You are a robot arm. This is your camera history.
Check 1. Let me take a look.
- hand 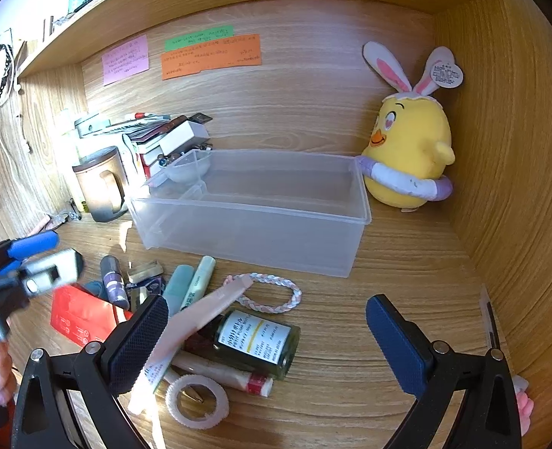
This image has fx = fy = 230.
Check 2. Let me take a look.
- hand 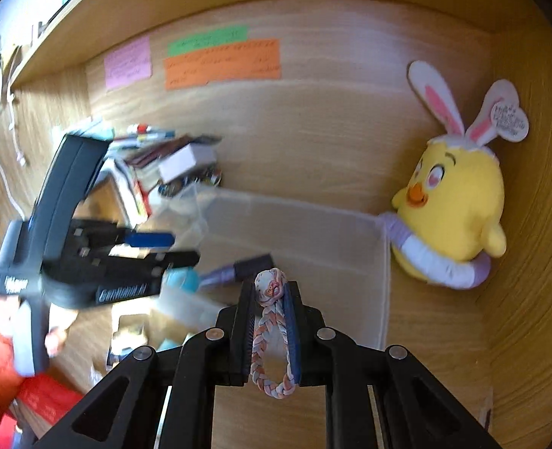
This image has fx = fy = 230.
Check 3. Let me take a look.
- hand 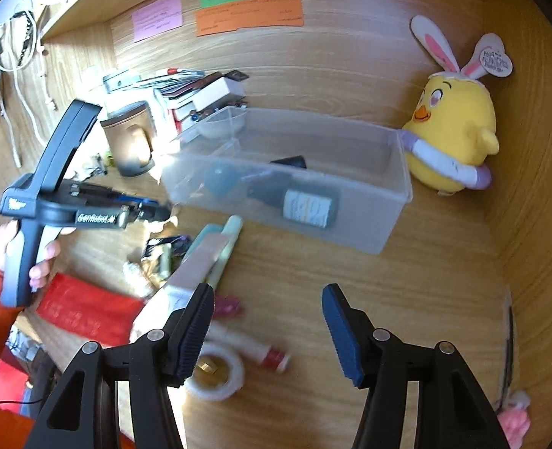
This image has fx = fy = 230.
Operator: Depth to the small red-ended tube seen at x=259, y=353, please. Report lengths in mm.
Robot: 138
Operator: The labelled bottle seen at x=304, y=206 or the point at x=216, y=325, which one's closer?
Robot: point at x=216, y=325
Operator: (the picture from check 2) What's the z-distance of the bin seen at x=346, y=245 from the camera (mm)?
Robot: 274
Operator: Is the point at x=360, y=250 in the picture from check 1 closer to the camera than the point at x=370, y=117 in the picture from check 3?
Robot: yes
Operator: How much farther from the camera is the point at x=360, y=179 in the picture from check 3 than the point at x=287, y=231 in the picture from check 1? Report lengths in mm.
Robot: 101
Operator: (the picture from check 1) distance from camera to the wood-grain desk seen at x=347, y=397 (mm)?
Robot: 130
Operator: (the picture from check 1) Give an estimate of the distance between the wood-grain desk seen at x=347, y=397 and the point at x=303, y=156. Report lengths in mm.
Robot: 290
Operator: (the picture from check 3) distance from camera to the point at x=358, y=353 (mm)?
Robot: 66
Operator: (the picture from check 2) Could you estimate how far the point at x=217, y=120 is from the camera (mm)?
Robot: 354
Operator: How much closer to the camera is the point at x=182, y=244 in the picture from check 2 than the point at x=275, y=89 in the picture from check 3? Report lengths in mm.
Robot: 80
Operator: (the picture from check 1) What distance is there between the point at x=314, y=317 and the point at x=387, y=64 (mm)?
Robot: 379
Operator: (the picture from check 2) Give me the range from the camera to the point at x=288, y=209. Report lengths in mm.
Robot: 275
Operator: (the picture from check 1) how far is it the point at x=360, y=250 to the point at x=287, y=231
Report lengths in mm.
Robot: 105
